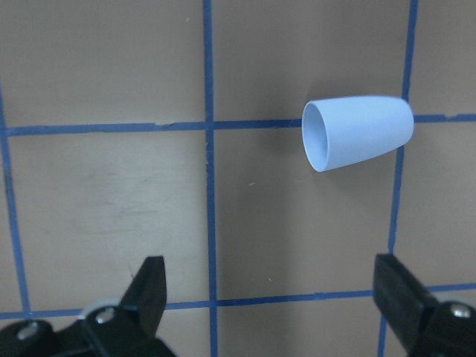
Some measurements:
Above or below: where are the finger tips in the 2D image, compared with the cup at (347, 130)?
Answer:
Below.
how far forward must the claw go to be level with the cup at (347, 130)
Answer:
Approximately 0.210 meters.
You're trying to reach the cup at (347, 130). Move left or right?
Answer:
Right.
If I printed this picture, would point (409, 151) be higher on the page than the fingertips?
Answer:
Yes.
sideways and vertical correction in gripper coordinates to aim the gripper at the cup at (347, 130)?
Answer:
Right 0.089 meters, then up 0.044 meters.
